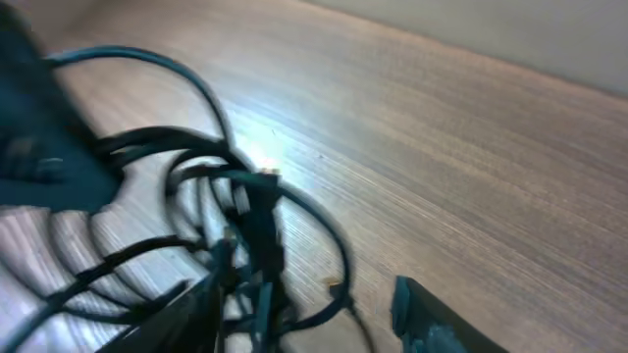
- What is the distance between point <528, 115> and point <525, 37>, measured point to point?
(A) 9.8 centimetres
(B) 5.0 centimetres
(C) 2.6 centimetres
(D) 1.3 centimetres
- (A) 9.8 centimetres
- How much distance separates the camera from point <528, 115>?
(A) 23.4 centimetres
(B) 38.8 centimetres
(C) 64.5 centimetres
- (B) 38.8 centimetres
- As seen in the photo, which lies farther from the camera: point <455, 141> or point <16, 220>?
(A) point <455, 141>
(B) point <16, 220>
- (B) point <16, 220>
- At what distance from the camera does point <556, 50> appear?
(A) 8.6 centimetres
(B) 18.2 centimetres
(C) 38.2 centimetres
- (C) 38.2 centimetres
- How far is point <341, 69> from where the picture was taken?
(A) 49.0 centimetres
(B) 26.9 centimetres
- (A) 49.0 centimetres
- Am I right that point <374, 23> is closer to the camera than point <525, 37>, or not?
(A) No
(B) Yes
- (A) No
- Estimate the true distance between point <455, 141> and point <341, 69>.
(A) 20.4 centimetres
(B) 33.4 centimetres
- (A) 20.4 centimetres
